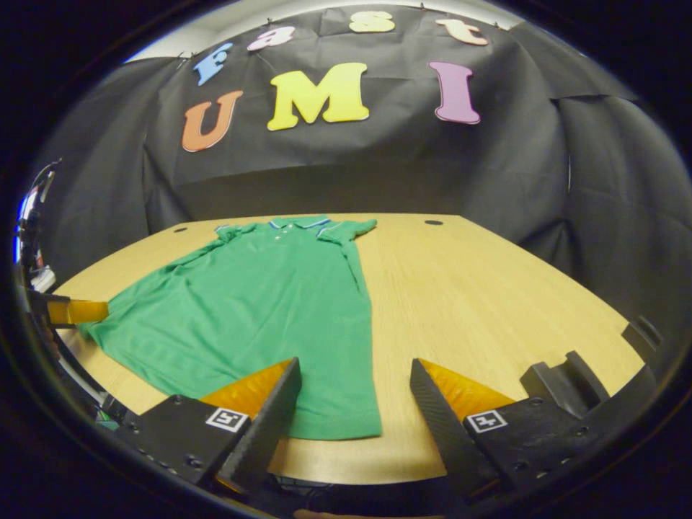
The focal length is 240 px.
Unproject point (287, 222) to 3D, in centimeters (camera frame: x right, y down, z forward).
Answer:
(-16.2, -11.6, 61.3)

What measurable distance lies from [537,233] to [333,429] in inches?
33.09

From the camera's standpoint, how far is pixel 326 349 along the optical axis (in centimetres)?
18.5

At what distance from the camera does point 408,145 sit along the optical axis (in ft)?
2.033

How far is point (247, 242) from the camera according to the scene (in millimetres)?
480

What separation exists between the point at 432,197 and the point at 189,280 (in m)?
0.715

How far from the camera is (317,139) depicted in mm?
651

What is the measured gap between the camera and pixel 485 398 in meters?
0.077

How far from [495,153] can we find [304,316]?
78.2 centimetres

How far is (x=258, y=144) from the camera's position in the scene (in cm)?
68.2

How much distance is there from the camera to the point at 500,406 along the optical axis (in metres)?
0.061

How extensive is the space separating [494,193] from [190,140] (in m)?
1.222

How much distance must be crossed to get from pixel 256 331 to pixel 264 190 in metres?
0.671

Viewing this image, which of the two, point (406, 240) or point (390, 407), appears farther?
point (406, 240)

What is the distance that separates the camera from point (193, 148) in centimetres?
71.0

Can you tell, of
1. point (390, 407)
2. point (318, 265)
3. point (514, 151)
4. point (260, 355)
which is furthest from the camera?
point (514, 151)

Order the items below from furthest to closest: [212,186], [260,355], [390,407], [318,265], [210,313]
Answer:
[212,186], [318,265], [210,313], [260,355], [390,407]

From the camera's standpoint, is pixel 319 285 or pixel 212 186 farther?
pixel 212 186

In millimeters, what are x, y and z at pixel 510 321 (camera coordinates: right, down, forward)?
(178, 75, 196)

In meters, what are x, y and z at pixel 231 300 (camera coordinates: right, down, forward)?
(-0.144, 0.058, 0.260)

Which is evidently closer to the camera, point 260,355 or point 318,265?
point 260,355

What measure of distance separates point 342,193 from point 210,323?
0.620m

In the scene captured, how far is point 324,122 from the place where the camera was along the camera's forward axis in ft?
2.069
